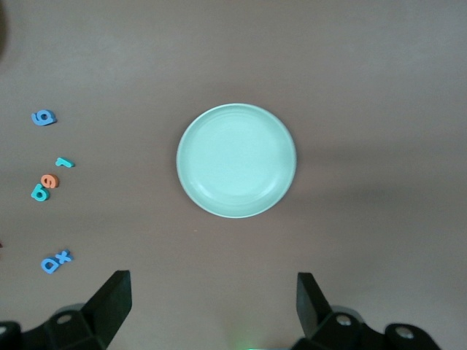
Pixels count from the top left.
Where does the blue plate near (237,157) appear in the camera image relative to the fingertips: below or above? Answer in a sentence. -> The blue plate near (237,157) appears above the fingertips in the camera image.
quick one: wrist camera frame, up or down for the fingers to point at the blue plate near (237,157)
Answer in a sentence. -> Per the wrist feed, pointing the jaws at the blue plate needs a move up.
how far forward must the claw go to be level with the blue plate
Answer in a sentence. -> The approach depth from the fingertips to the blue plate is about 33.9cm.
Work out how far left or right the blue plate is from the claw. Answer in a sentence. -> Laterally, the blue plate lies away from the gripper tips by 1.8cm right.
